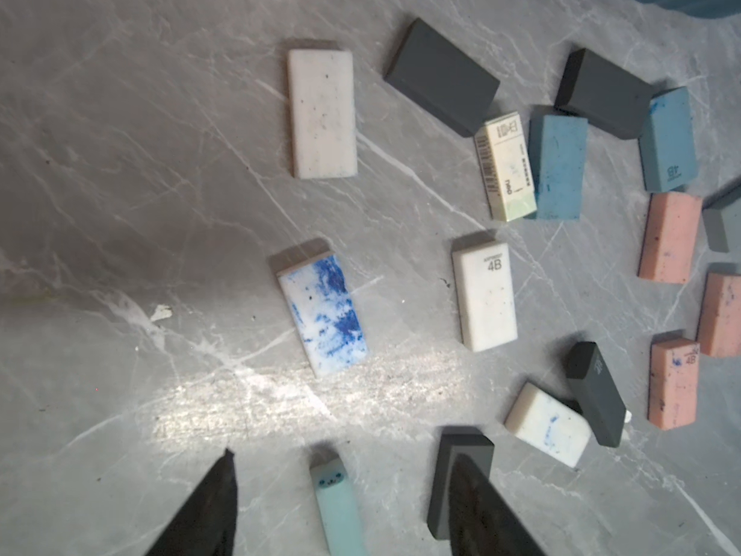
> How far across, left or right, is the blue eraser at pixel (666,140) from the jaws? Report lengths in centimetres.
Right 15.9 cm
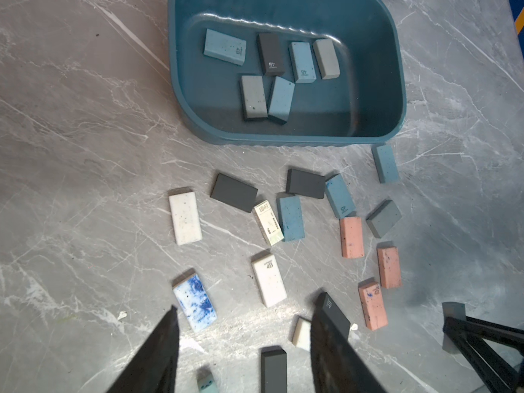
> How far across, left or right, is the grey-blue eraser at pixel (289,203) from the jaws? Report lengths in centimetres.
Right 4.6 cm
